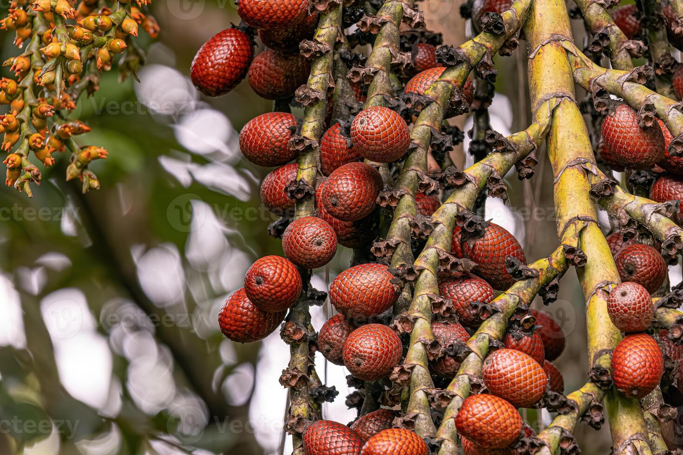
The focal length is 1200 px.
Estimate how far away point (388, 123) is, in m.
0.872
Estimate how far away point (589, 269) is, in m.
0.877
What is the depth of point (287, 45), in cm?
99.8
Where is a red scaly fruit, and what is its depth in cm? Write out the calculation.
Location: (363, 290)
Endpoints: (330, 297), (395, 285)
Size in the image = √((395 − 330)² + (297 − 285)²) = 66 px
Physical size ≈ 4.8 cm
Depth = focal length × physical size ÷ size in the image = 1200 × 4.8 ÷ 66 = 87.3 cm
